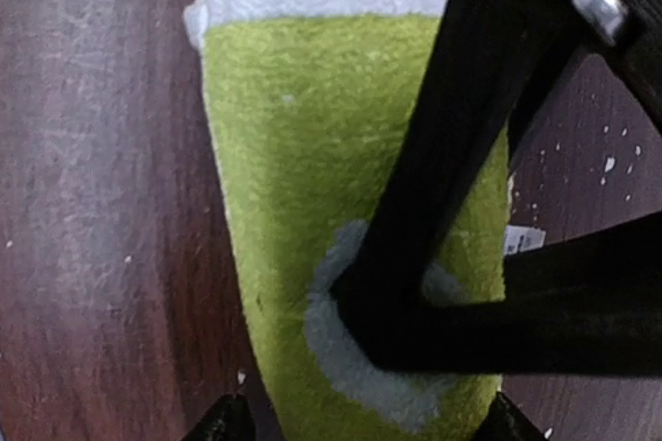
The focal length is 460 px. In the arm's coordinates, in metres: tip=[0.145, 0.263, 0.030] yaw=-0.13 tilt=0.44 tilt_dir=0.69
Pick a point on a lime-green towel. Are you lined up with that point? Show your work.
Lime-green towel: pixel (315, 56)
Spot straight below the gripper: (362, 418)
Offset right in the image ≈ -0.011 m
Offset up in the image ≈ 0.074 m
Image right, in the arm's axes = (cos(yaw), sin(yaw)) = (cos(-0.13), sin(-0.13)) = (0.992, -0.130)
Image up, in the arm's axes = (-sin(yaw), cos(yaw)) = (0.130, 0.992)
Move = offset right × image right + offset up × image up = -0.011 × (0.992, -0.130) + 0.074 × (0.130, 0.992) = (-0.001, 0.075) m
New position = tip + move = (0.145, 0.263) + (-0.001, 0.075) = (0.144, 0.338) m
Length of the move = √((-0.001)² + 0.075²) = 0.075 m
Lined up (within 0.02 m)? 0.075 ≥ 0.02, so no
